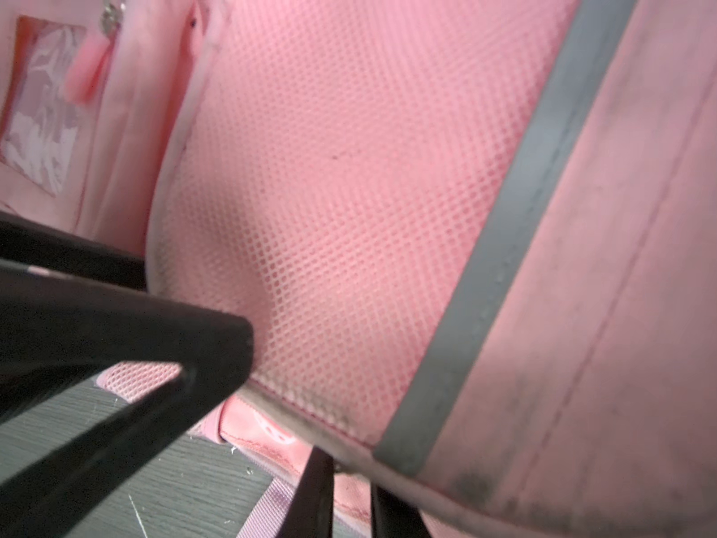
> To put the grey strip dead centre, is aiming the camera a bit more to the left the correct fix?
no
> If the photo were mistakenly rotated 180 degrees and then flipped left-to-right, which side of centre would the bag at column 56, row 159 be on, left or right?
left
